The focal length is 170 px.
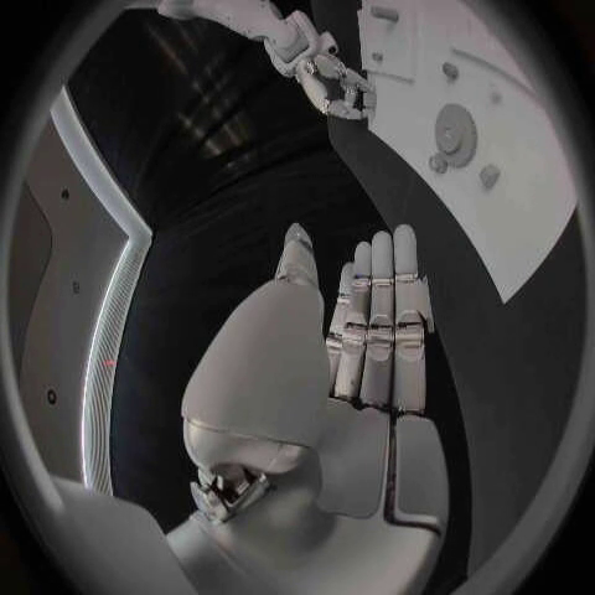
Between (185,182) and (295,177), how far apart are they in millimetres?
844

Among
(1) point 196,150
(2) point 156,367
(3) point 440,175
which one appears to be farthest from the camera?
(1) point 196,150

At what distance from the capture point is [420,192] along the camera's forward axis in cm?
21.6

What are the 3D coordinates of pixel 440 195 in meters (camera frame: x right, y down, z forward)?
(0.197, -0.115, 0.173)

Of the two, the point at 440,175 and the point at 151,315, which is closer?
the point at 440,175

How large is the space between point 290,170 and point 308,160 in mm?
165

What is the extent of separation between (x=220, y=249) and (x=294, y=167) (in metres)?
0.726

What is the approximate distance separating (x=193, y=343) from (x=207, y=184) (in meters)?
0.996

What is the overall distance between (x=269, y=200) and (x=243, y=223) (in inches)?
8.10

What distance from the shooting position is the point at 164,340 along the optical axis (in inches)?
26.64

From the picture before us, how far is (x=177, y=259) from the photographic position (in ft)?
2.936

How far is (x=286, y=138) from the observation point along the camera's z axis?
1033 mm

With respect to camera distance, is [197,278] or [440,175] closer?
[440,175]

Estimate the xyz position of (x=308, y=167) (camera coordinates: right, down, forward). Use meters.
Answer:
(0.051, -0.747, 1.090)

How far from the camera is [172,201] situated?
3.386 feet

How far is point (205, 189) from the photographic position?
1093 millimetres

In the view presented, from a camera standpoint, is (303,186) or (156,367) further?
(303,186)

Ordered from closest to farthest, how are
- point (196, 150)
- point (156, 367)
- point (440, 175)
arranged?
point (440, 175)
point (156, 367)
point (196, 150)

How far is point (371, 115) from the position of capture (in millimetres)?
258

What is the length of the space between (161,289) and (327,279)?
96.2 centimetres

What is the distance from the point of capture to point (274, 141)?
40.66 inches

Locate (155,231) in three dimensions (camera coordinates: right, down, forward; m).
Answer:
(-1.268, -0.460, 1.108)

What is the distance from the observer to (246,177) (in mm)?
1155
